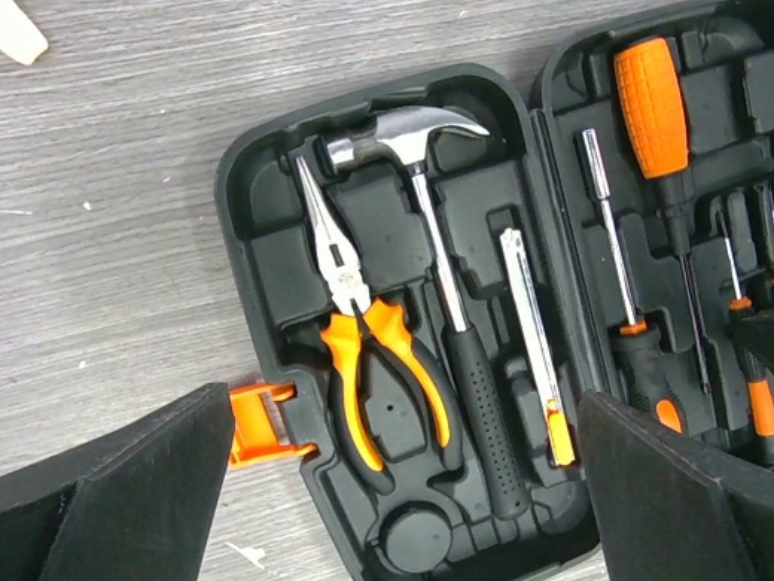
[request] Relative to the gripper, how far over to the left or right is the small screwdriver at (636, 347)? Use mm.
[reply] Right by 114 mm.
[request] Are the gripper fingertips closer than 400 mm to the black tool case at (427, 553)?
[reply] Yes.
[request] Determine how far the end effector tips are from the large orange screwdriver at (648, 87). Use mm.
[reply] Approximately 213 mm.
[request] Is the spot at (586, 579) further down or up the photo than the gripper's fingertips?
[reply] Down.
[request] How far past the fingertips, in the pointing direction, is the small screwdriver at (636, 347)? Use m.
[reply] Approximately 0.099 m.
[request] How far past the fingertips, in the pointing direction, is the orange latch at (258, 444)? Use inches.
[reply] Approximately 2.3 in.
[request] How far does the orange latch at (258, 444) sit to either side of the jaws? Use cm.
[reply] Left by 7.5 cm.
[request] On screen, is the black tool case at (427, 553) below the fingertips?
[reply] Yes.
